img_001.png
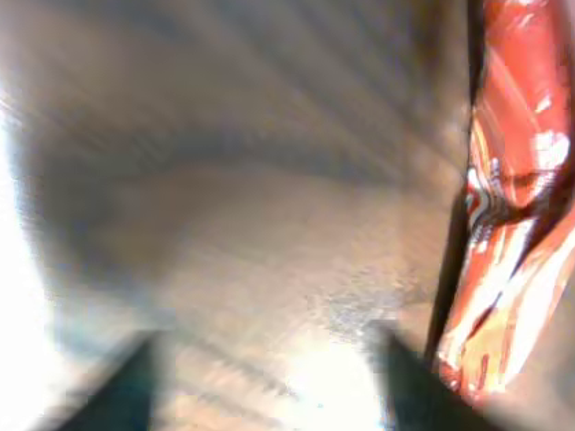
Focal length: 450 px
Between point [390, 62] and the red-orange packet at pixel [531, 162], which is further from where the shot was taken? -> The red-orange packet at pixel [531, 162] is further.
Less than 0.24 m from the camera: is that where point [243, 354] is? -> yes
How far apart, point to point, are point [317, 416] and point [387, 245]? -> ~0.068 m
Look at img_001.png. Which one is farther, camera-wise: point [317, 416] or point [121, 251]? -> Point [317, 416] is deeper.
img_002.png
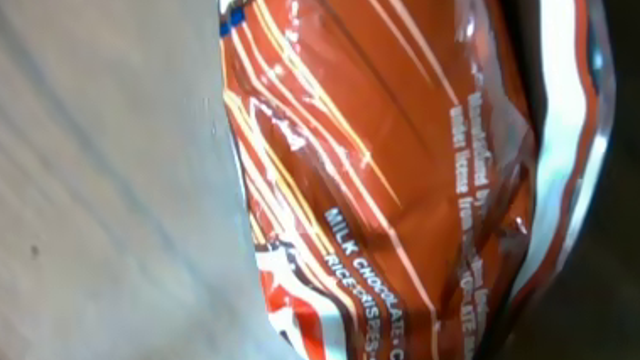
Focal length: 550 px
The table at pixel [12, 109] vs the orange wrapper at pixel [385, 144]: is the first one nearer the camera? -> no
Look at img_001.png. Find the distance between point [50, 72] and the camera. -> Roughly 0.092 m from the viewpoint.
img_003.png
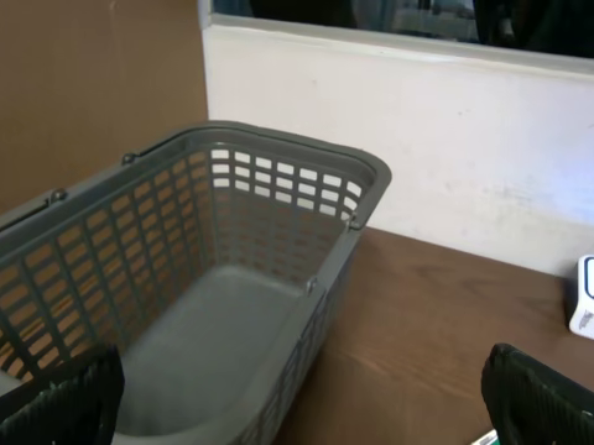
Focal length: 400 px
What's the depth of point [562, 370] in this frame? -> 0.584 m, roughly.
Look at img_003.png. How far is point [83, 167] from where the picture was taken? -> That's 0.610 m.
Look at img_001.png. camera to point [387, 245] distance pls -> 0.149 m, roughly.
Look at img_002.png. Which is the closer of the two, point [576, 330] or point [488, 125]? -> That would be point [488, 125].
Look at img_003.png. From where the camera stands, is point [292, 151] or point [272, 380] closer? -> Point [272, 380] is nearer the lens.
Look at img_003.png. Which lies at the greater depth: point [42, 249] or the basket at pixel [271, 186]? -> The more distant is the basket at pixel [271, 186].
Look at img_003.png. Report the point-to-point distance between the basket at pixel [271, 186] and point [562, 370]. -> Close to 0.507 m.
